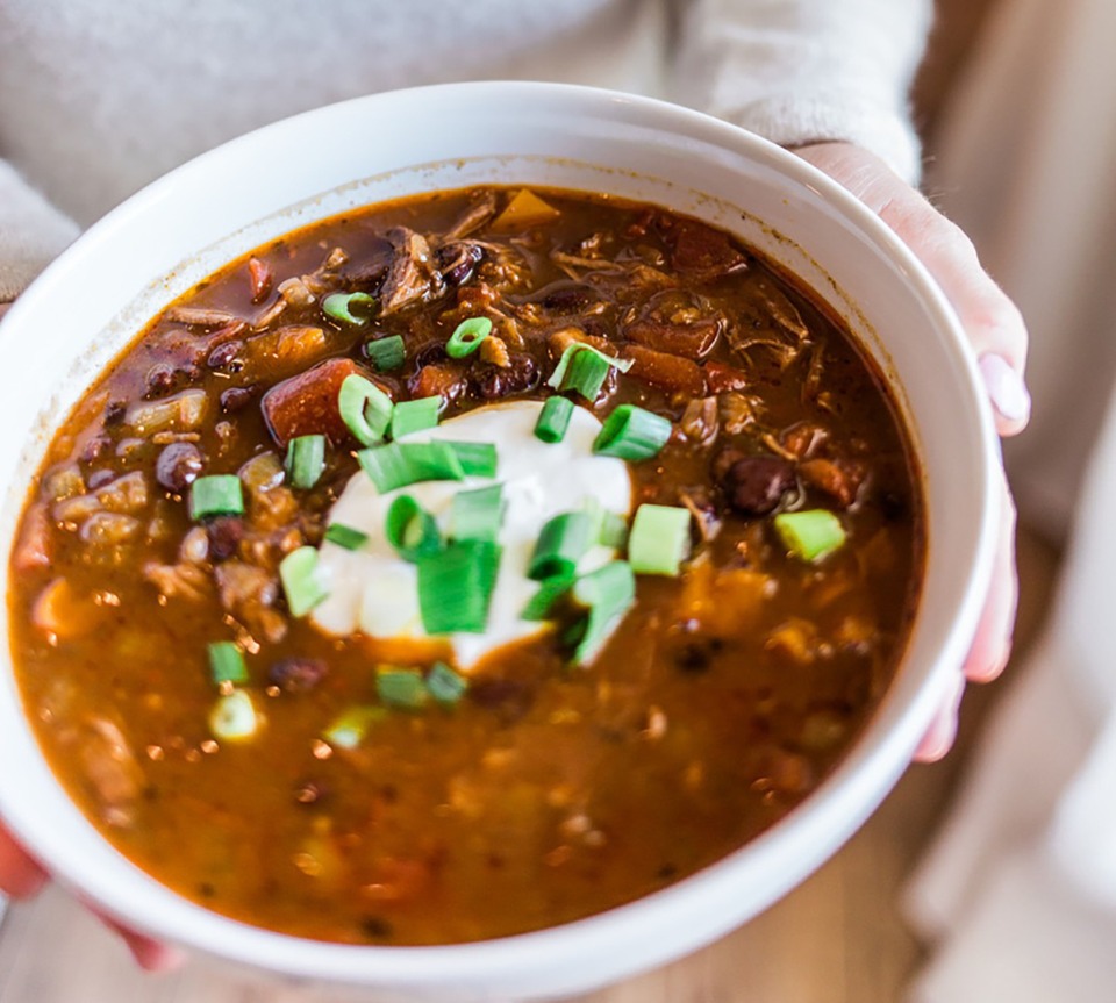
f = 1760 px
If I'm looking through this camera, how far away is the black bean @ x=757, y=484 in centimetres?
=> ~29.4 centimetres
